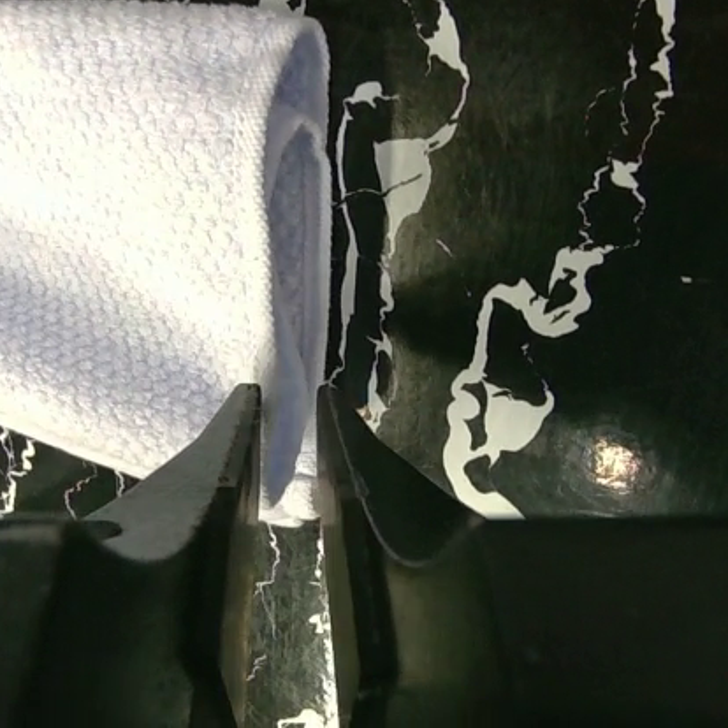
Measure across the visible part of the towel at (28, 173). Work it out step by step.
Physical size ≈ 10.6 cm
Endpoints: (28, 0), (28, 435)
Size in the image = 435 - 0 = 435 px
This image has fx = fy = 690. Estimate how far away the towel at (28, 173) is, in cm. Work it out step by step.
Distance from the camera = focal length × physical size / size in the image = 690 × 10.6 / 435 = 16.8 cm
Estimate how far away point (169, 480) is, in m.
0.09
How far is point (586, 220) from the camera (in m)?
0.14
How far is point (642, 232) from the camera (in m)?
0.14
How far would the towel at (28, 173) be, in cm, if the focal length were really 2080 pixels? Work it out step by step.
Distance from the camera = focal length × physical size / size in the image = 2080 × 10.6 / 435 = 50.7 cm
